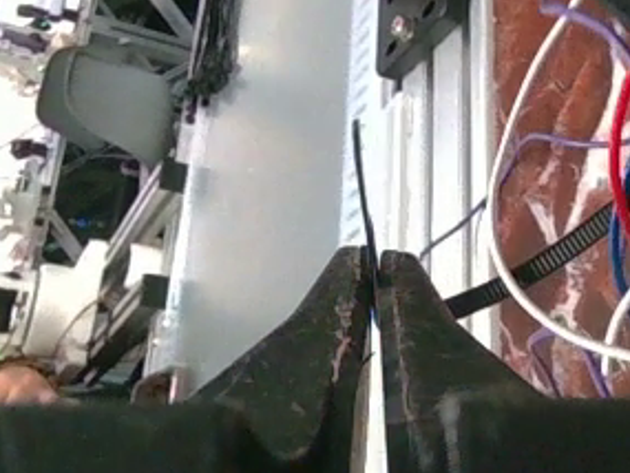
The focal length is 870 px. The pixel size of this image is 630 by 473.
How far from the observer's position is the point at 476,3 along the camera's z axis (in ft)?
1.129

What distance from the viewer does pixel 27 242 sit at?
9.872ft

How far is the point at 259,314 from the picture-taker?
52.4cm

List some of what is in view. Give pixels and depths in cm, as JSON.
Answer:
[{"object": "strap", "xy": [567, 255], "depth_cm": 25.8}]

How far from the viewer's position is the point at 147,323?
0.829 meters

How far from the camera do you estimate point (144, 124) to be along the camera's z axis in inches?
83.36

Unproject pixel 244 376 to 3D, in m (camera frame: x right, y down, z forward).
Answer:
(-0.007, 0.014, 0.090)

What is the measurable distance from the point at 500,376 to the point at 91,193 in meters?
3.581

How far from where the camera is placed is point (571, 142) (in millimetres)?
265

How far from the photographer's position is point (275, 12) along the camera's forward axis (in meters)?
0.647

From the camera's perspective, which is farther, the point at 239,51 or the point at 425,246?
the point at 239,51

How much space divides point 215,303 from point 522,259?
37.6 cm

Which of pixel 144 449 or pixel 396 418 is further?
pixel 396 418

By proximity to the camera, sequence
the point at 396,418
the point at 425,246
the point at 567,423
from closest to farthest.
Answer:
the point at 567,423
the point at 396,418
the point at 425,246

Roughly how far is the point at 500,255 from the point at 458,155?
0.058m

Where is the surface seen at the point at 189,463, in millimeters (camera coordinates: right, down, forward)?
(-5, 8, 33)

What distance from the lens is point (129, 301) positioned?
32.80 inches
